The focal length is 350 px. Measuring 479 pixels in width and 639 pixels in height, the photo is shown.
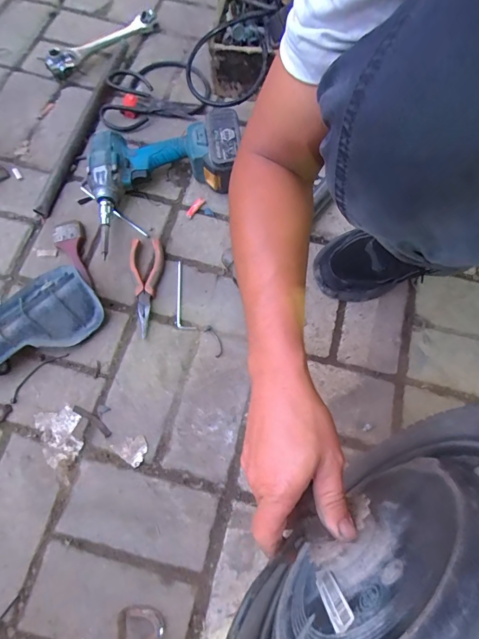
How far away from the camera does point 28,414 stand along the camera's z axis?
0.479m

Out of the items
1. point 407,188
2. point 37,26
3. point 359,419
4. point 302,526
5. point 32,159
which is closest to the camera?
point 407,188

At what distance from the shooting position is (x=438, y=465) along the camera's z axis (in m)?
0.288

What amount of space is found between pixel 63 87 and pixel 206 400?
620mm

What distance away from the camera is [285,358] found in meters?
0.282

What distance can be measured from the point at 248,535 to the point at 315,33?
1.623 feet

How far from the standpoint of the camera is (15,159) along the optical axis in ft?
1.978

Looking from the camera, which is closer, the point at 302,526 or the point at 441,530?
the point at 441,530

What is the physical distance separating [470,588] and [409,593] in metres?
0.037

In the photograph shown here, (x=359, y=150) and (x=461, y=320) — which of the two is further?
(x=461, y=320)

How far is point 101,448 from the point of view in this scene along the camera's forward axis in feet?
1.538

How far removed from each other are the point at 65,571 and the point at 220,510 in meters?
0.191

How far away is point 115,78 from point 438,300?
2.213 feet

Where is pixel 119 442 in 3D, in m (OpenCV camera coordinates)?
(-0.160, 0.163, 0.470)

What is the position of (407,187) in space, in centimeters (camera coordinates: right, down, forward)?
(8.4, -6.6, 17.7)

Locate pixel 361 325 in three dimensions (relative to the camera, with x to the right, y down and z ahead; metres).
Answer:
(0.185, 0.009, 0.536)

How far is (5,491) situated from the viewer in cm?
45.0

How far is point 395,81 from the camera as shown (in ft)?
0.525

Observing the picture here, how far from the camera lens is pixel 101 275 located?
21.53 inches

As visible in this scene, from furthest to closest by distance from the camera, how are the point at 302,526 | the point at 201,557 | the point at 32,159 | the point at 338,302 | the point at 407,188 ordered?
the point at 32,159
the point at 338,302
the point at 201,557
the point at 302,526
the point at 407,188

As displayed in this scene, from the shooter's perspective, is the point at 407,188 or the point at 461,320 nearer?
the point at 407,188

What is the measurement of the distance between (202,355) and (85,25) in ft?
2.184

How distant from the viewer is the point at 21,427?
474mm
